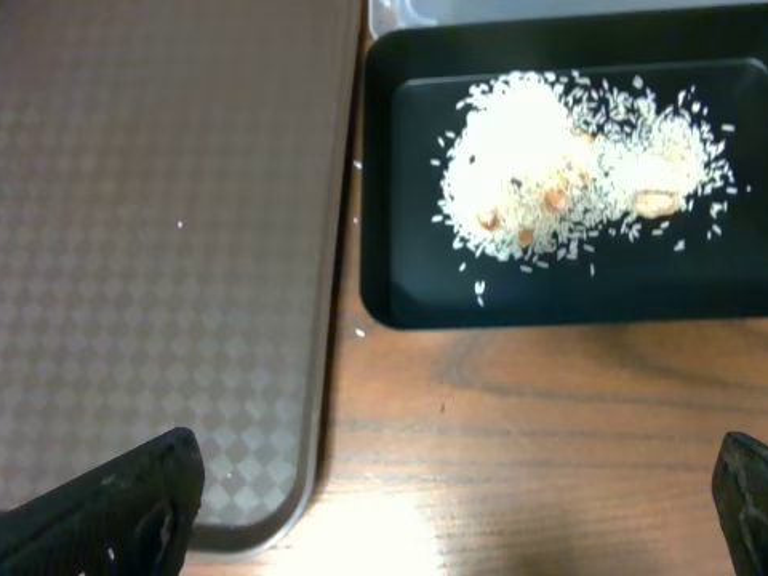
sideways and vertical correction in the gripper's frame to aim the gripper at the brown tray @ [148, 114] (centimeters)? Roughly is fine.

21 centimetres to the left, 3 centimetres up

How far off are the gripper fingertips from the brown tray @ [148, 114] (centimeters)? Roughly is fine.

~37 centimetres

